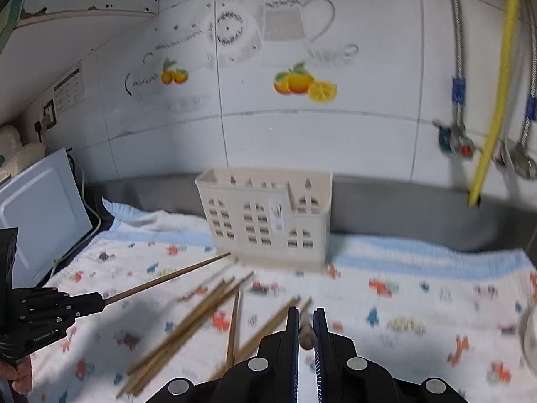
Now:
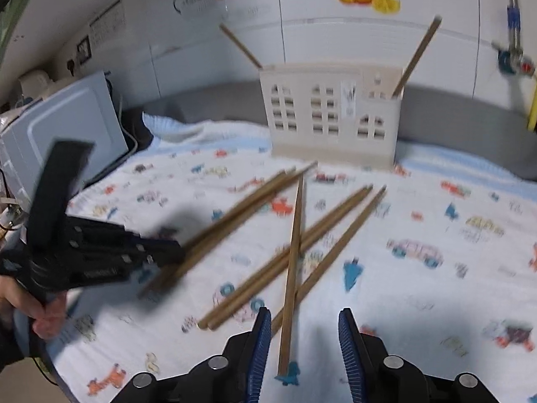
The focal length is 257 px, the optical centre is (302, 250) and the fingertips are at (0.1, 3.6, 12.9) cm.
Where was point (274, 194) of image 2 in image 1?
[214, 308]
